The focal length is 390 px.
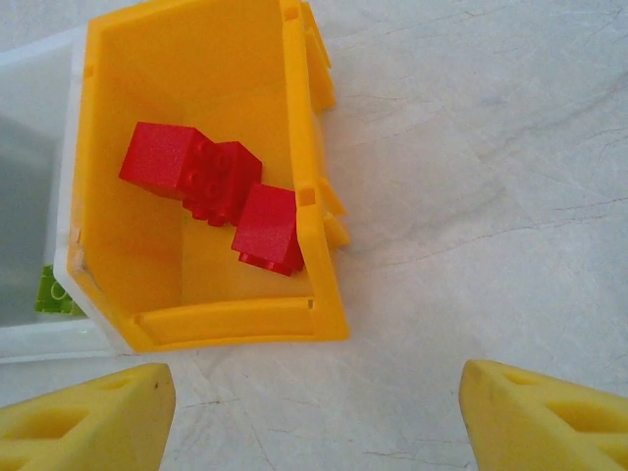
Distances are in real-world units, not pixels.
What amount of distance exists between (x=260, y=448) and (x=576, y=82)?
0.265 m

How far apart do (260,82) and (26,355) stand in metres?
0.220

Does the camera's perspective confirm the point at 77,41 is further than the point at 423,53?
No

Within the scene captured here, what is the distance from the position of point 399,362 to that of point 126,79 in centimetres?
21.9

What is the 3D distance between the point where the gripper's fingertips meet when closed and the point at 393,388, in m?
0.124

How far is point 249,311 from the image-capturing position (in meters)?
0.185

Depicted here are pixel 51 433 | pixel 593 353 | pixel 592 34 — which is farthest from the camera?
pixel 592 34

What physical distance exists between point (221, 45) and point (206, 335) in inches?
6.27

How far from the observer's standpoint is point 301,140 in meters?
0.159

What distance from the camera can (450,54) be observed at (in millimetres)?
230

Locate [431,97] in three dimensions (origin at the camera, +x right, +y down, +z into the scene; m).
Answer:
(0.072, -0.083, 0.228)

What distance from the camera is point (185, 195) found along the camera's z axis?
0.196 meters

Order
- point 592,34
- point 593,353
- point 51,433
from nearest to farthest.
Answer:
point 51,433 → point 593,353 → point 592,34

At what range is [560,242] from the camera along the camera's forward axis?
192mm

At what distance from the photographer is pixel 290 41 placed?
17.0 cm

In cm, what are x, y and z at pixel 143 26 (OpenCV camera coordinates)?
(-8.8, -11.1, 20.3)

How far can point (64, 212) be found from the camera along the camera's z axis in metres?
0.186

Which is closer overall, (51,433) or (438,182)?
(51,433)

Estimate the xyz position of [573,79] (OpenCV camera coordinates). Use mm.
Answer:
(143, -85, 207)

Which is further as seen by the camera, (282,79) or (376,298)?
(282,79)

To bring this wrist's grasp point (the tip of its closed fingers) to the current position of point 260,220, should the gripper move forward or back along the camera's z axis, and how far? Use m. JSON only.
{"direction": "forward", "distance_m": 0.110}

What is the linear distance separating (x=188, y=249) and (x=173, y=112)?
0.094 metres

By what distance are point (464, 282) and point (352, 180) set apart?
0.085m

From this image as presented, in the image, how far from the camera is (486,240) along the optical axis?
20.3 cm

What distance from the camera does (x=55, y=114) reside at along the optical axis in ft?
0.896

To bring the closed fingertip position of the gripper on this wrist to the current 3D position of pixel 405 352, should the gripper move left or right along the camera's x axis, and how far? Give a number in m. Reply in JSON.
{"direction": "right", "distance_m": 0.049}

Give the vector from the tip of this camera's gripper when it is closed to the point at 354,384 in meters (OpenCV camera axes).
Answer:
(0.023, 0.044, 0.114)
